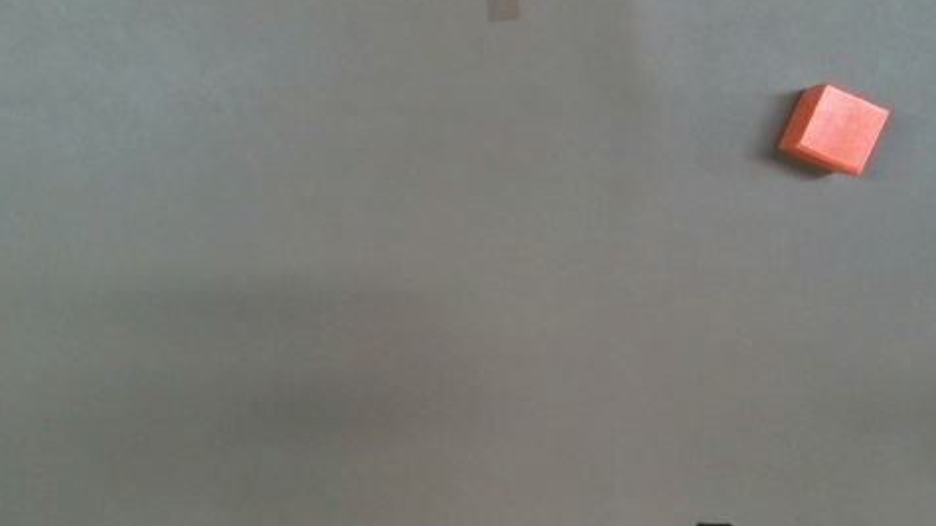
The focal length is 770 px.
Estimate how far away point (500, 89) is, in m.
0.576
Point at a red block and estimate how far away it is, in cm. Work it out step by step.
Location: (834, 129)
Endpoints: (795, 111), (871, 145)
Apparent span = sqrt((871 - 795)^2 + (145 - 111)^2) = 83 px
True span ≈ 5.6 cm
Distance = focal length * true span / apparent span = 770 * 5.6 / 83 = 52.0 cm
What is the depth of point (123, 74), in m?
0.586
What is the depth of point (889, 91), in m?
0.564
